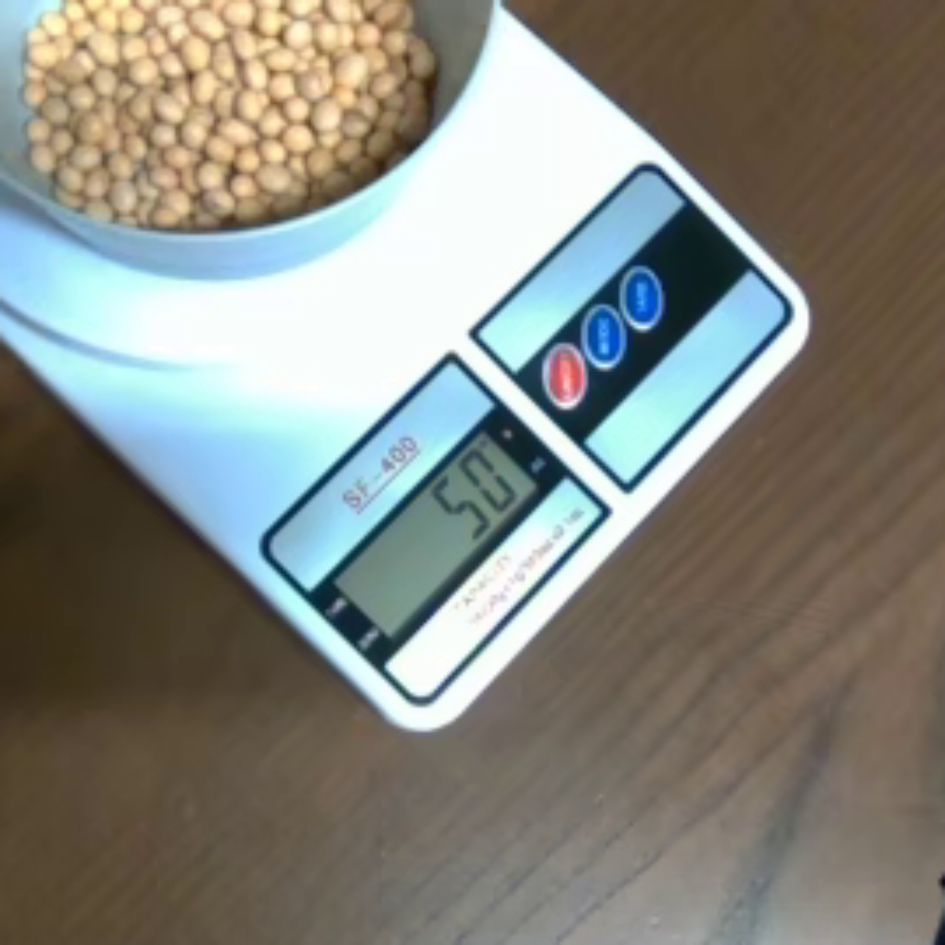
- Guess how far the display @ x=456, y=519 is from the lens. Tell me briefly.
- The camera is separated from the display @ x=456, y=519 by 27.1cm.
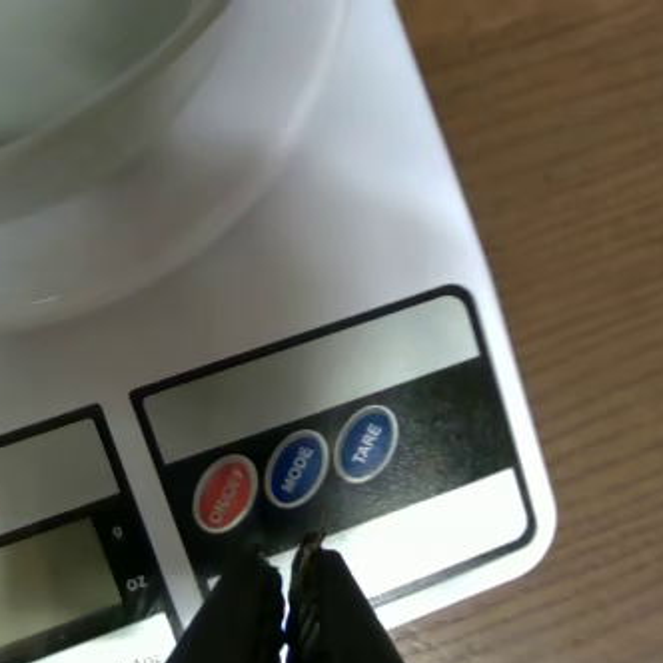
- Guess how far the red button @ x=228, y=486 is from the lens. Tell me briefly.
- The camera is separated from the red button @ x=228, y=486 by 12.2cm.
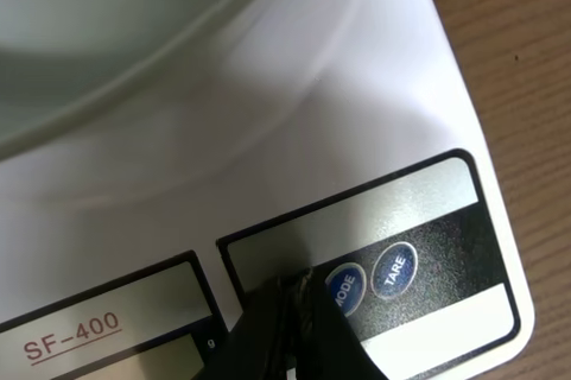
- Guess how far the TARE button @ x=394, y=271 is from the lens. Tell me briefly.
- The camera is separated from the TARE button @ x=394, y=271 by 9.9cm.
